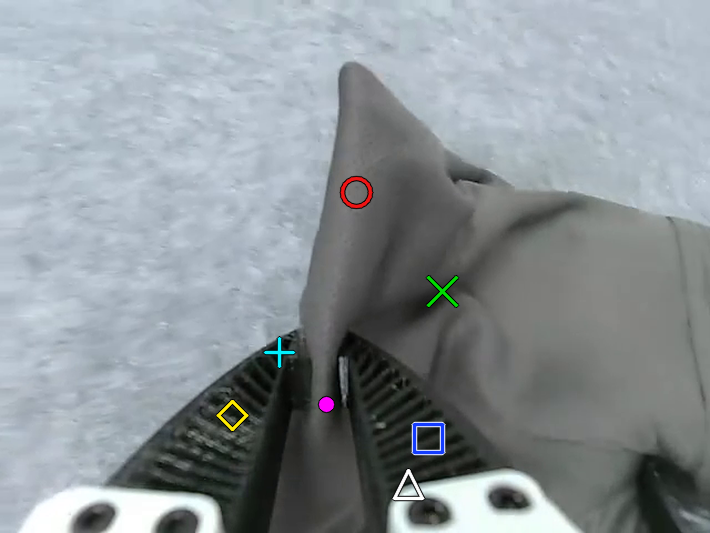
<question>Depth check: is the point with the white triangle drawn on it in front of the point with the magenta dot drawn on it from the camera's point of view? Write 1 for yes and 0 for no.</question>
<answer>1</answer>
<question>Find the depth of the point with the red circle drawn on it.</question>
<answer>The distance between the lens and the point with the red circle drawn on it is 5.4 inches.</answer>
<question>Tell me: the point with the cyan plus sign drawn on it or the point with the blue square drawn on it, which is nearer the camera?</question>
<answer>Looking at the point with the cyan plus sign drawn on it and the point with the blue square drawn on it, the camera sits closer to the point with the blue square drawn on it.</answer>
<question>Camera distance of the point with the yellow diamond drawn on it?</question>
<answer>The point with the yellow diamond drawn on it has a depth from the camera of 3.7 inches.</answer>
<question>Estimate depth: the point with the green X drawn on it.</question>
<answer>The distance from the camera to the point with the green X drawn on it comes out to 7.3 inches.</answer>
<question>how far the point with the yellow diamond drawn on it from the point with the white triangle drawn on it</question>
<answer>The real-world distance between the point with the yellow diamond drawn on it and the point with the white triangle drawn on it is approximately 1.4 inches.</answer>
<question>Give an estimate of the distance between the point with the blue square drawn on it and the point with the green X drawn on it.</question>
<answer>Taking depth into account, the point with the blue square drawn on it and the point with the green X drawn on it are 4.1 inches apart.</answer>
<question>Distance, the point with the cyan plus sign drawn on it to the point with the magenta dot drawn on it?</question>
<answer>Measured point to point, the point with the cyan plus sign drawn on it and the point with the magenta dot drawn on it are 0.8 inches apart.</answer>
